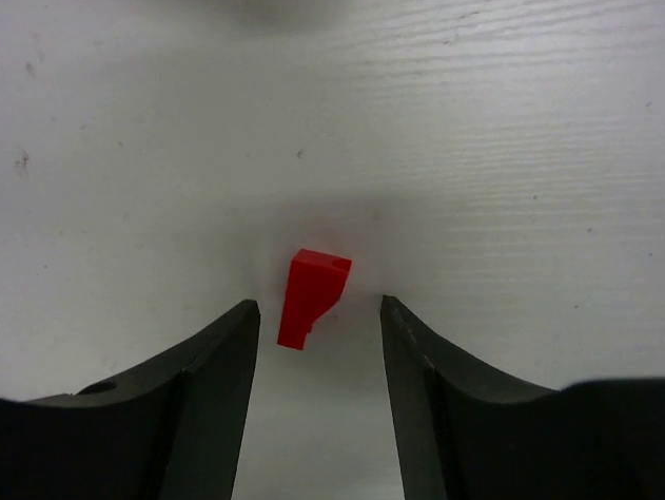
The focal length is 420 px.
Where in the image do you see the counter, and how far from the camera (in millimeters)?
[469, 155], 135 millimeters

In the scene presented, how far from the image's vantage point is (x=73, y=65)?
0.484ft

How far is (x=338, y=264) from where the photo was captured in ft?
0.475

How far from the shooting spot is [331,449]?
17.1 cm

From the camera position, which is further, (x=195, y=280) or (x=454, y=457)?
(x=195, y=280)

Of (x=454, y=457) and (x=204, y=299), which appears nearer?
(x=454, y=457)

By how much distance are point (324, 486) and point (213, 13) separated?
18.7 cm

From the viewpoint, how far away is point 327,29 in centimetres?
13.2

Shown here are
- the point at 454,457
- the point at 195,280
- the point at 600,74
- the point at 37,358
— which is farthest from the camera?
the point at 37,358

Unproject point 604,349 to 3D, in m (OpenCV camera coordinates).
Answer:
(0.095, 0.035, 0.144)

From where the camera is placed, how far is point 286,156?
144 mm

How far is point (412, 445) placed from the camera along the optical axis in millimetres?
88

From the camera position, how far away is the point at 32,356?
18.3 centimetres

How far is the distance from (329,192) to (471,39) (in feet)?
0.213

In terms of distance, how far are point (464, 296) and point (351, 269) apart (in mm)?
41

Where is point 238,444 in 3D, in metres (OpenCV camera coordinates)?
(-0.026, 0.054, 0.114)

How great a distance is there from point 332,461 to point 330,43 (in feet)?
0.522

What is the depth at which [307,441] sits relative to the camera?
0.172m
